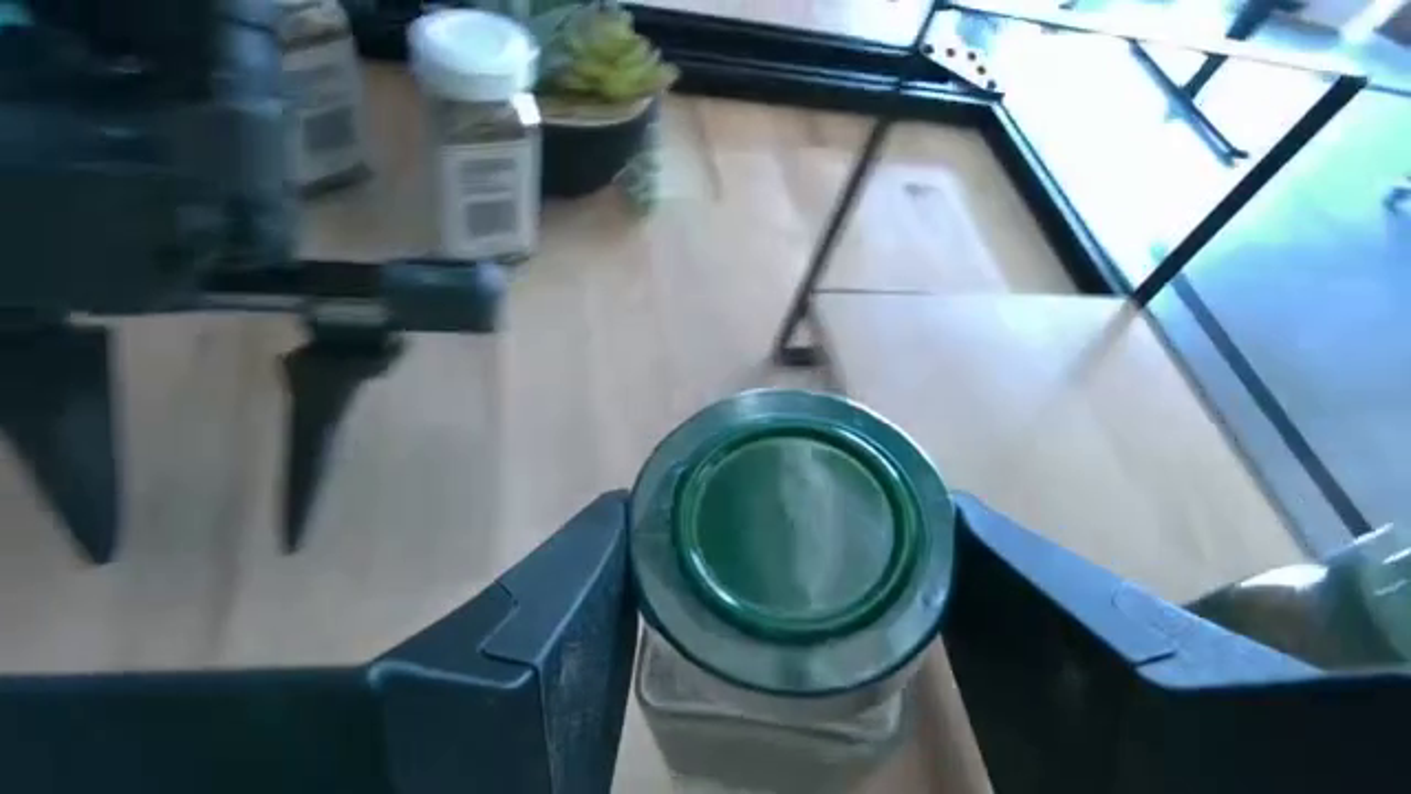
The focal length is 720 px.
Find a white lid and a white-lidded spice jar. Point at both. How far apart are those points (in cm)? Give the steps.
White lid: at (472, 47), depth ≈ 27.1 cm
White-lidded spice jar: at (325, 133), depth ≈ 33.0 cm
Gap in the image plane ≈ 9.0 cm
Depth gap = 33.0 − 27.1 = 5.9 cm
Distance = √(gap in the image plane² + depth gap²) = √(9.0² + 5.9²) = 10.8 cm
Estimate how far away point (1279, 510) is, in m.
0.322
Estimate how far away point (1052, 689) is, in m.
0.069
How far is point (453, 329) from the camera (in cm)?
20.8
